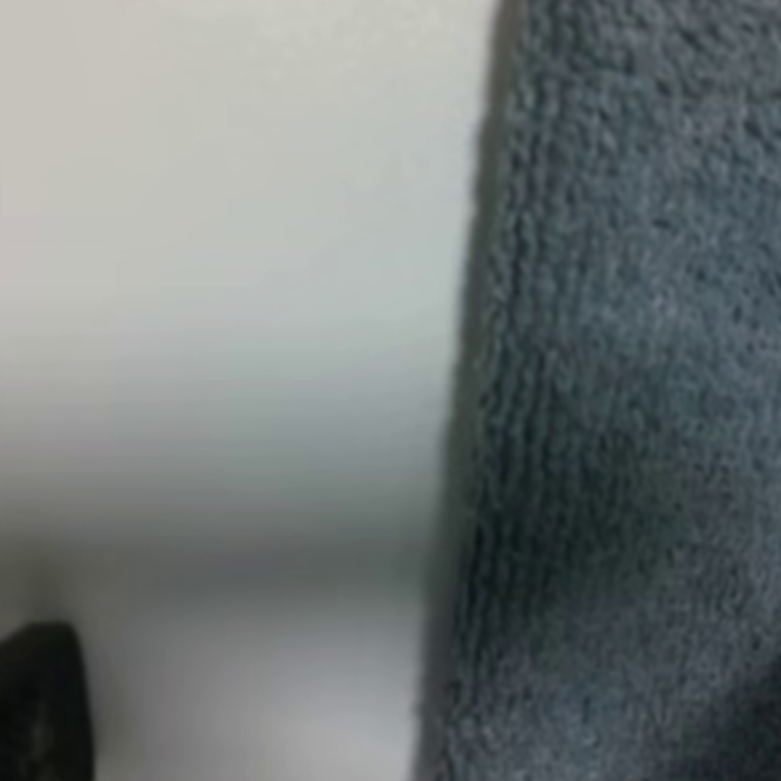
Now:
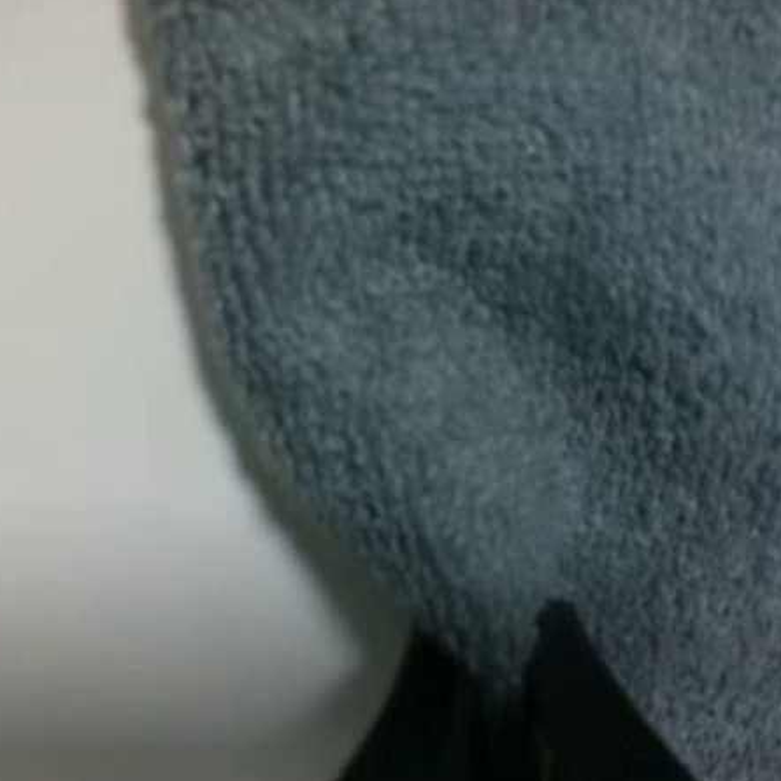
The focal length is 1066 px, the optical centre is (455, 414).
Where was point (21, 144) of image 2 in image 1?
out of view
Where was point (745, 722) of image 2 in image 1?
out of view
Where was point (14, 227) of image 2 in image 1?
out of view
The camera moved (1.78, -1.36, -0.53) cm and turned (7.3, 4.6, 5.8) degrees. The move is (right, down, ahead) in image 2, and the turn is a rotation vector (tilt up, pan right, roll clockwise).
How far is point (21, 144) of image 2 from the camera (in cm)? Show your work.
Same point in image 1: out of view, so can't triangulate
Depth ≈ 9.9 cm
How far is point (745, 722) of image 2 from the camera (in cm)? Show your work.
Same point in image 1: out of view, so can't triangulate
Depth ≈ 12.5 cm
